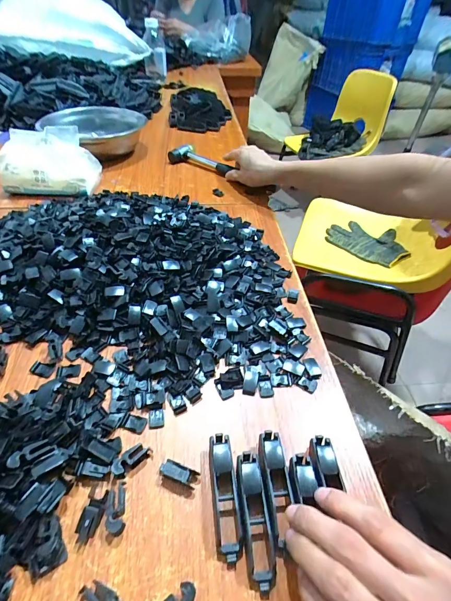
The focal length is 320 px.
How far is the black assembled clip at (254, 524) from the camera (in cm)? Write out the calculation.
Edges: (247, 452), (265, 595)
True size ≈ 9.6 cm
Size in the image = √((265 − 247)² + (595 − 452)²) = 144 px
Depth = focal length × true size / size in the image = 320 × 9.6 / 144 = 21.3 cm
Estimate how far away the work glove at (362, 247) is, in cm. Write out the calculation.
Edges: (324, 238), (410, 254)
True size ≈ 22.5 cm
Size in the image = √((410 − 324)² + (254 − 238)²) = 87 px
Depth = focal length × true size / size in the image = 320 × 22.5 / 87 = 82.8 cm
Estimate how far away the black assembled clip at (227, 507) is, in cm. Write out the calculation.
Edges: (219, 434), (231, 565)
True size ≈ 9.2 cm
Size in the image = √((231 − 219)² + (565 − 434)²) = 132 px
Depth = focal length × true size / size in the image = 320 × 9.2 / 132 = 22.3 cm
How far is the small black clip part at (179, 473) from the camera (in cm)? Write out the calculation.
Edges: (161, 465), (196, 481)
True size ≈ 2.8 cm
Size in the image = √((196 − 161)² + (481 − 465)²) = 38 px
Depth = focal length × true size / size in the image = 320 × 2.8 / 38 = 23.6 cm
